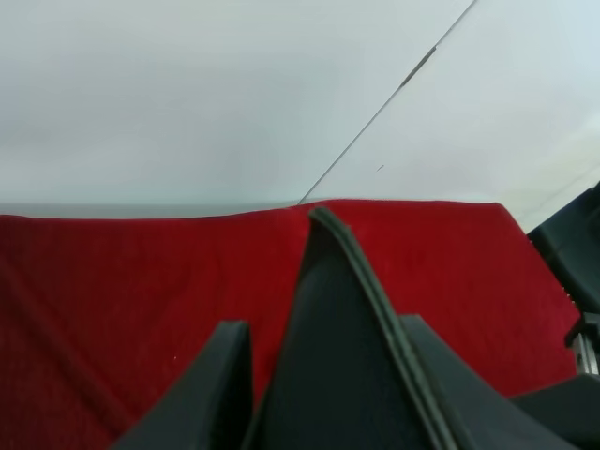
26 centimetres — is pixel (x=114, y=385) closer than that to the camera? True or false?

false

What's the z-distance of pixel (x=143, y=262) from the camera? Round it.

~44 centimetres

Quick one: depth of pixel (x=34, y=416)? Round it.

~33 centimetres

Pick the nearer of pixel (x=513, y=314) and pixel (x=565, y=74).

pixel (x=565, y=74)

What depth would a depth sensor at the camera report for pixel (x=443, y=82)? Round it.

~49 centimetres

